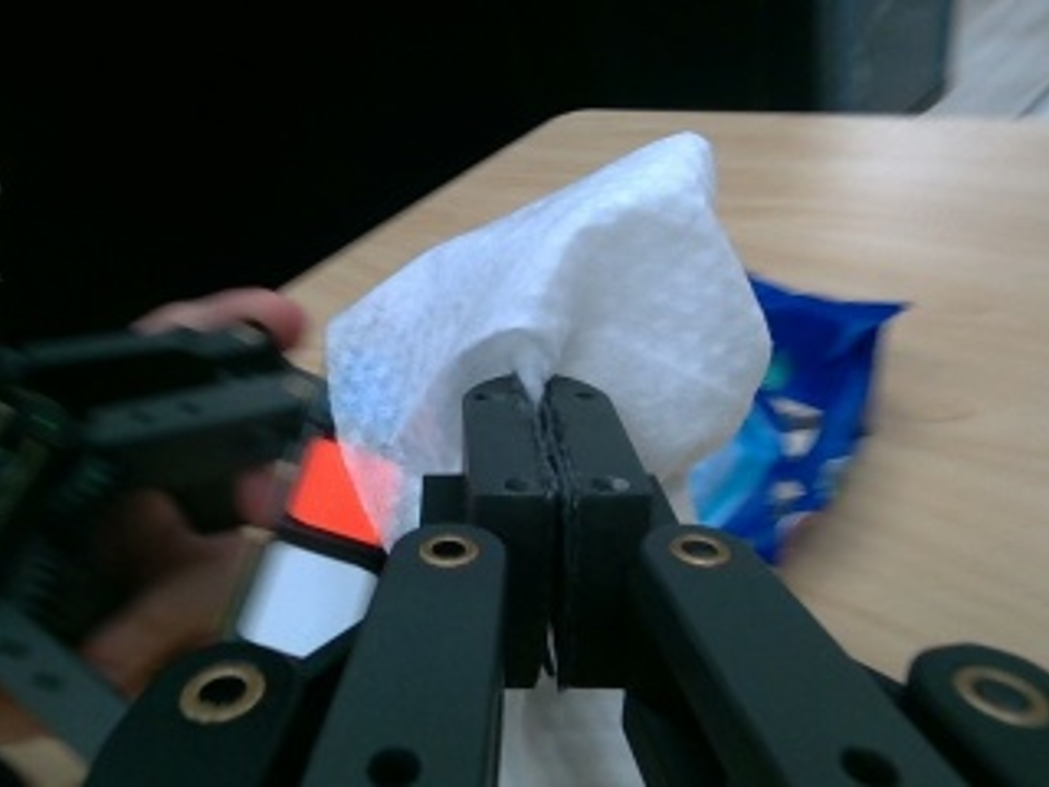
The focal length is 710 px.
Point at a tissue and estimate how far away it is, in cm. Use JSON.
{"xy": [591, 290], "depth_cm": 11.2}
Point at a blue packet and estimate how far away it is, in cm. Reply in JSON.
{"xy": [765, 483], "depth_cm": 23.9}
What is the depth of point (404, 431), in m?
0.117
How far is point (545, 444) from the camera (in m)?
0.091
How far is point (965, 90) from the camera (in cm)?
182.3
